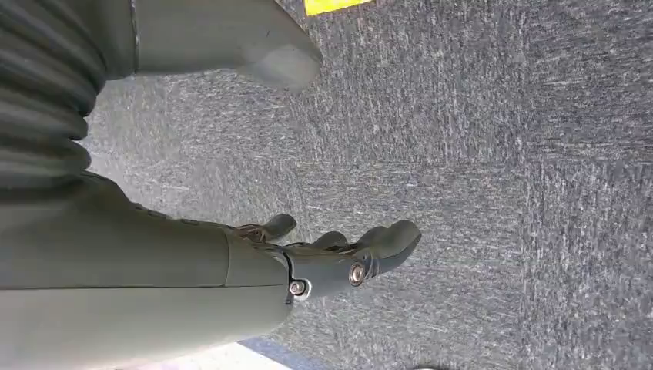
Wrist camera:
Query: Give me the depth of the spot at pixel (484, 271). [cm] Answer in a sentence.
Result: The z-distance from the camera to the spot at pixel (484, 271) is 64.6 cm.
Query: Give me the depth of the spot at pixel (114, 116). [cm] Answer in a sentence.
Result: The z-distance from the camera to the spot at pixel (114, 116) is 123.2 cm.
Query: Give me the depth of the spot at pixel (187, 117). [cm] Answer in a sentence.
Result: The z-distance from the camera to the spot at pixel (187, 117) is 98.6 cm.
Query: Give me the depth of the spot at pixel (435, 210). [cm] Answer in a sentence.
Result: The z-distance from the camera to the spot at pixel (435, 210) is 65.5 cm.
Query: Give me the depth of the spot at pixel (169, 182). [cm] Answer in a sentence.
Result: The z-distance from the camera to the spot at pixel (169, 182) is 117.7 cm.
Query: Give me the depth of the spot at pixel (371, 45). [cm] Answer in a sentence.
Result: The z-distance from the camera to the spot at pixel (371, 45) is 60.7 cm.
Query: Judging from the image, how far is the spot at pixel (187, 117) from the spot at pixel (484, 271)? [cm] Answer in a sentence.
Result: In the real scene, the spot at pixel (187, 117) and the spot at pixel (484, 271) are separated by 88.0 cm, point to point.
